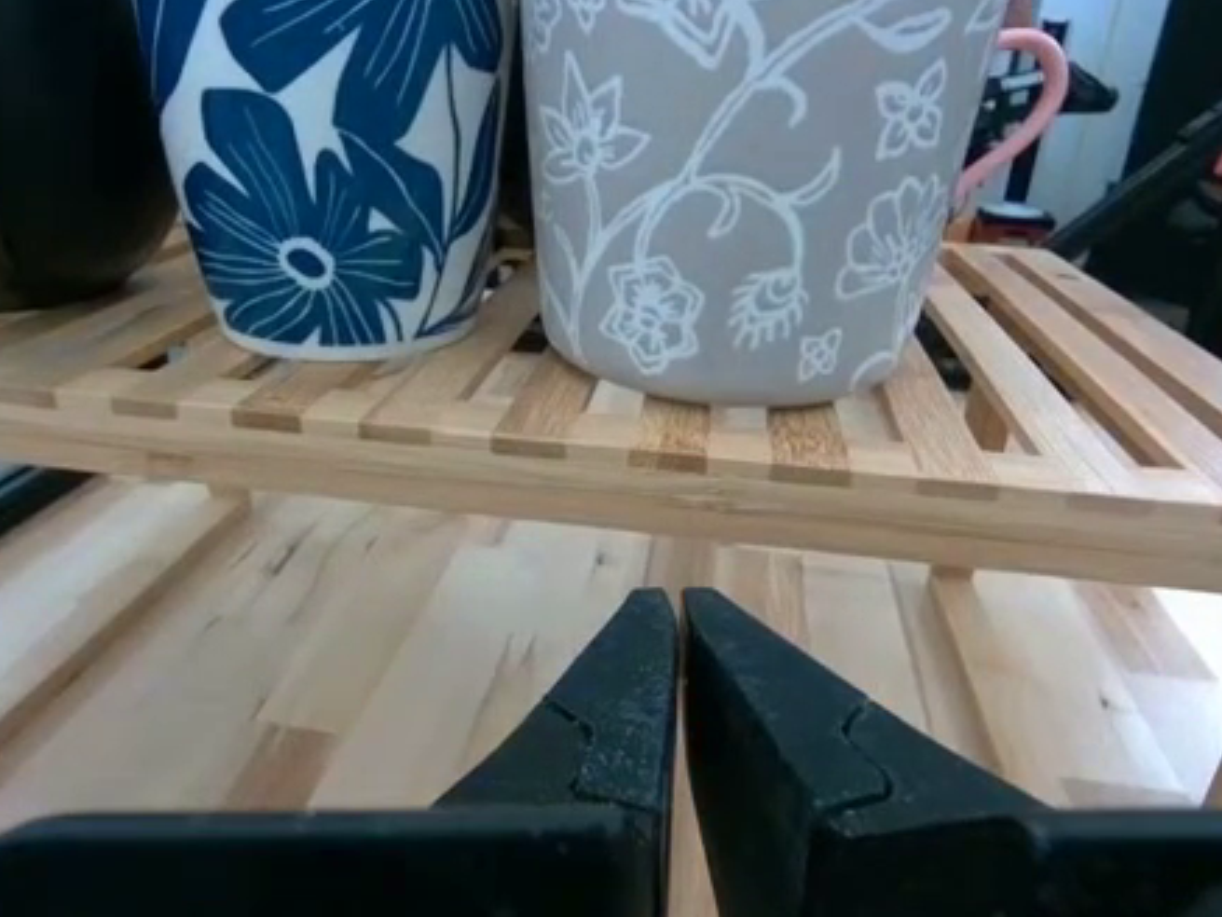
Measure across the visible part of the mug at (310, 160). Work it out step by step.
Actual size ~ 7.4 cm
Edges: (169, 160), (496, 160)
Apparent size = 496 - 169 = 327 px
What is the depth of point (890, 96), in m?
0.169
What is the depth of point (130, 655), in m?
0.396
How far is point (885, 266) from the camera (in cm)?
19.1
